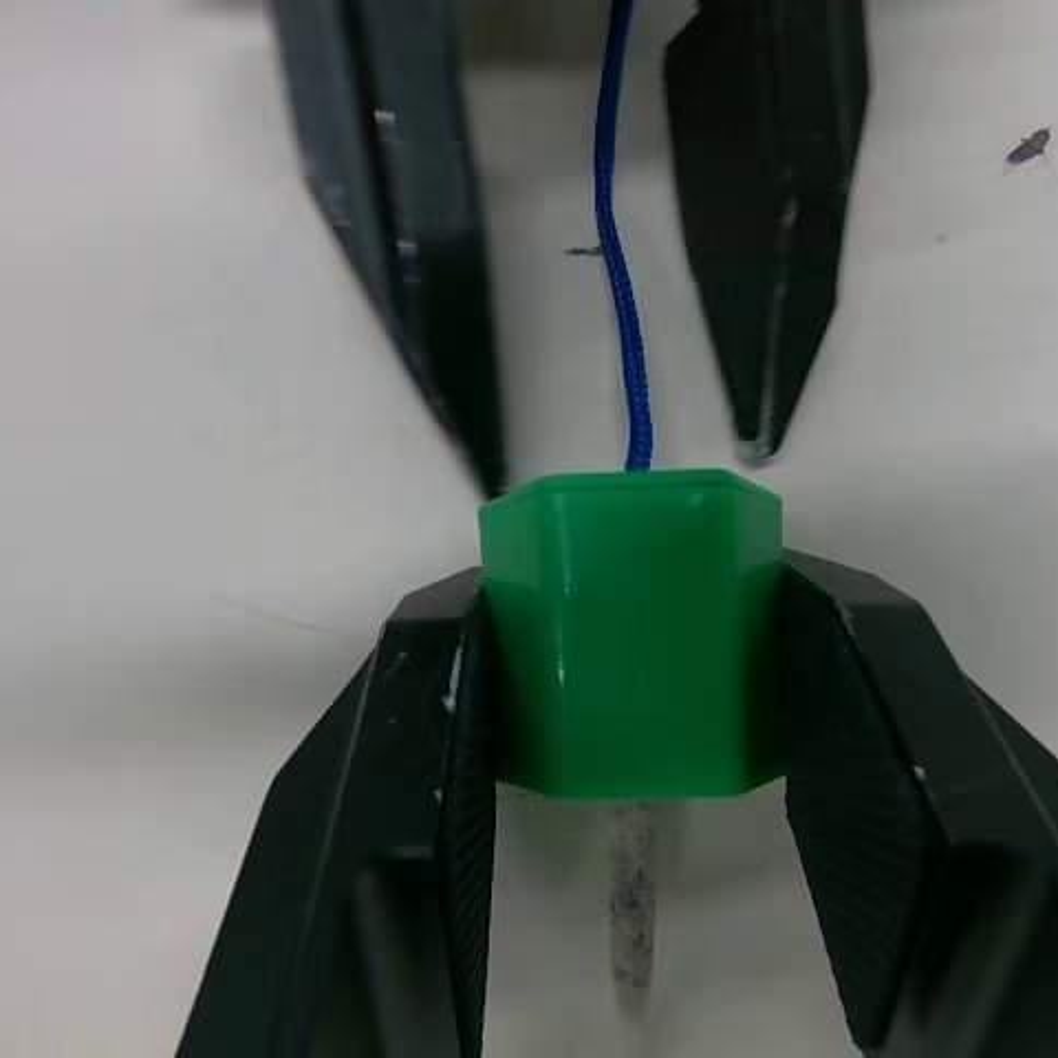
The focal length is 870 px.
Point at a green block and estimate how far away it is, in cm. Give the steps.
Pixel: (629, 583)
Opposite edges: (631, 474), (631, 796)
Span in pixels = 796 - 474 = 322 px
Real span ~ 2.9 cm
Depth = focal length * real span / span in pixels = 870 * 2.9 / 322 = 7.8 cm
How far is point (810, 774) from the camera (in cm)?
8.1
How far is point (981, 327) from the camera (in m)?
0.11
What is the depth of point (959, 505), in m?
0.10
